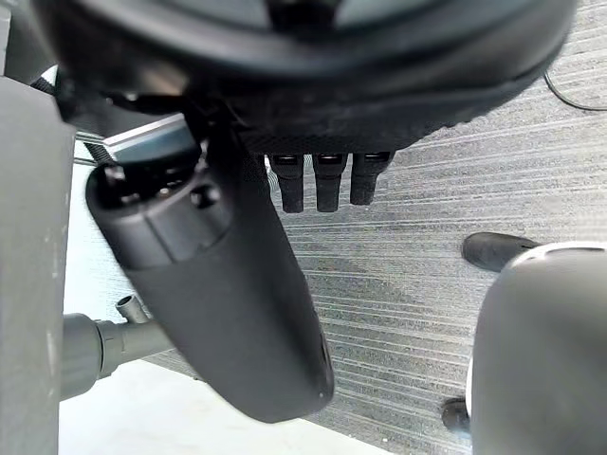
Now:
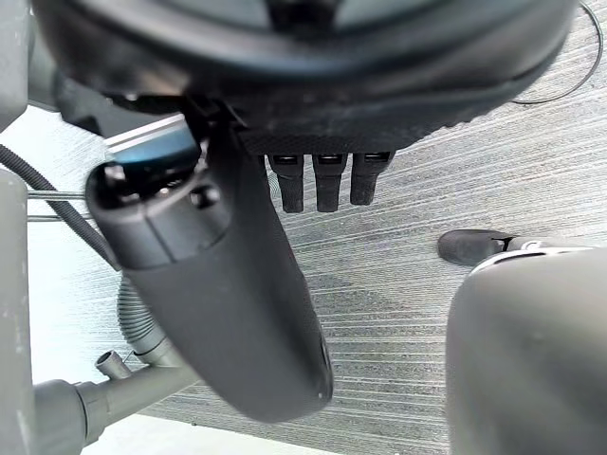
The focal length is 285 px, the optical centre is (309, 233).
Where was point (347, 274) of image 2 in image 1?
[363, 261]
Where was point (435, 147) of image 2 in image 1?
[479, 143]
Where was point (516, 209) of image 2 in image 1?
[554, 219]
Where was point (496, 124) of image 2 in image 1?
[549, 127]
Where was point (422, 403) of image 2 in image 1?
[418, 396]
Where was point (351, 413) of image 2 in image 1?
[346, 394]
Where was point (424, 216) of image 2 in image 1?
[453, 213]
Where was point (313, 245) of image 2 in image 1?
[333, 227]
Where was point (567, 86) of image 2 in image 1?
out of view
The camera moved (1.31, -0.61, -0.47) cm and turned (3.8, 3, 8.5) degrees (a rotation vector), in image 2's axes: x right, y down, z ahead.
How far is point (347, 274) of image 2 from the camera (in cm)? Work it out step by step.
In image 1: (363, 261)
Lens distortion: small
With the camera's turn undone = (363, 261) rotated by (-3.8, -3, -8.5) degrees = (353, 273)
Shift in x = 353 - 347 = 6 px, too small to triangulate
Depth ~ 65.0 cm
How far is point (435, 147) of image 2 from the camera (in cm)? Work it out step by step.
In image 1: (479, 143)
Lens distortion: small
With the camera's turn undone = (479, 143) rotated by (-3.8, -3, -8.5) degrees = (443, 144)
Shift in x = 443 - 435 = 8 px, too small to triangulate
Depth ~ 56.7 cm
